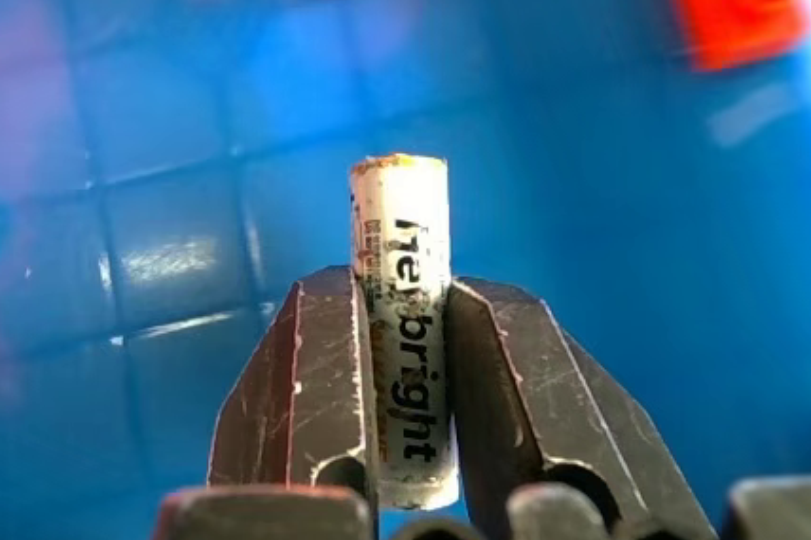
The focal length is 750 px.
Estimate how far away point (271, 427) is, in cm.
6.9
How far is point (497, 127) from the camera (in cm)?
12.2
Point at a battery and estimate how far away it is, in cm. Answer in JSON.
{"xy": [398, 190], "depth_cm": 9.8}
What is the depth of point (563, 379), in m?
0.075
